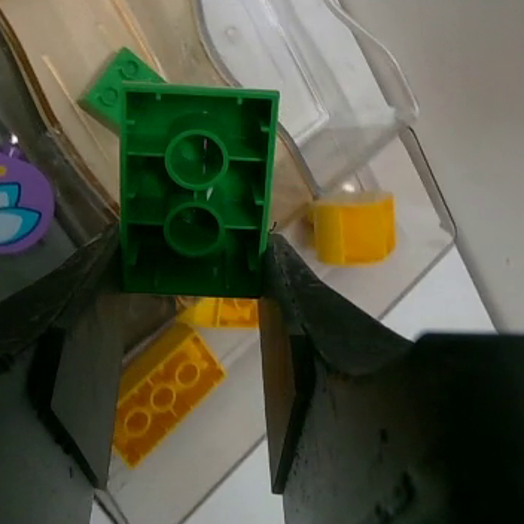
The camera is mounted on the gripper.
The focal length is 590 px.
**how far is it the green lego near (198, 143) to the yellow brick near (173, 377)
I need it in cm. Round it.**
~19 cm

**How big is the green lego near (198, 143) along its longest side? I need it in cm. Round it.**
~5 cm

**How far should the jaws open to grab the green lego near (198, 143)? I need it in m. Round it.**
~0.03 m

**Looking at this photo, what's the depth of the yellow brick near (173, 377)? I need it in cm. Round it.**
~28 cm

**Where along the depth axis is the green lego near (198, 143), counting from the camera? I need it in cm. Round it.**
~13 cm

